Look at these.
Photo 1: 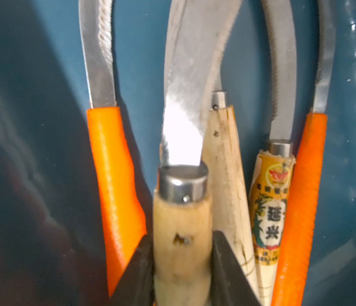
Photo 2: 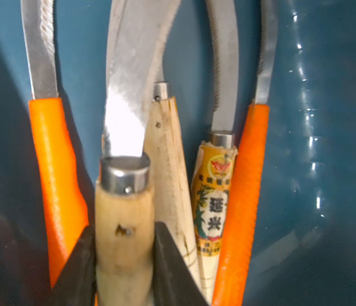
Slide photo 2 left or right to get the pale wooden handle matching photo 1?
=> right
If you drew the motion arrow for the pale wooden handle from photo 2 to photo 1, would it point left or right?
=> right
